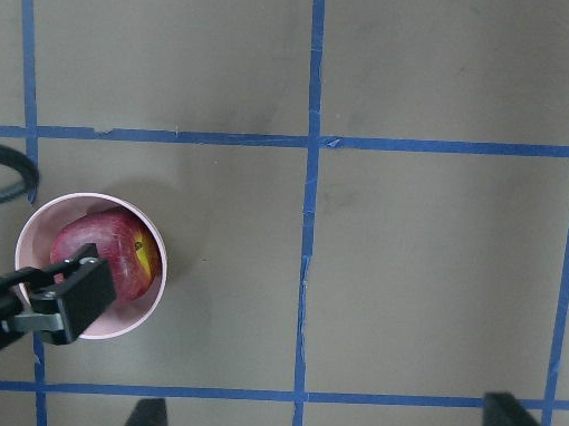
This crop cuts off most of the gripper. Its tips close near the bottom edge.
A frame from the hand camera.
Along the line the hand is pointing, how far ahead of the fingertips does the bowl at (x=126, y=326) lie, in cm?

25.1 centimeters

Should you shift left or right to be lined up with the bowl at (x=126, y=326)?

left

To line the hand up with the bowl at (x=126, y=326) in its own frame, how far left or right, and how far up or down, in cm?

left: 14.0 centimeters; down: 5.3 centimeters

